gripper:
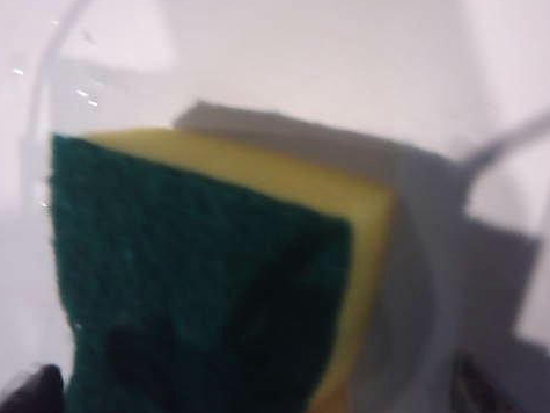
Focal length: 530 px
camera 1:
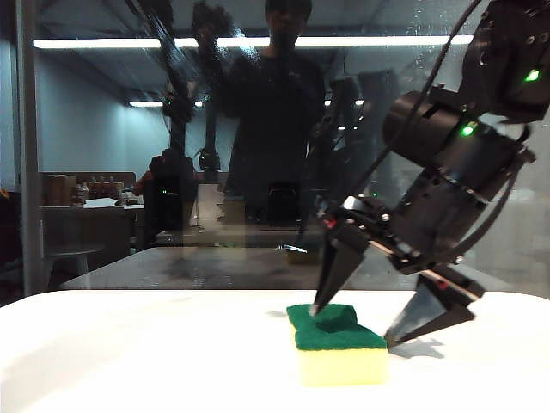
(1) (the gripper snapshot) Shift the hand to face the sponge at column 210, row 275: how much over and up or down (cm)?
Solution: Approximately 0.7 cm left and 2.0 cm up.
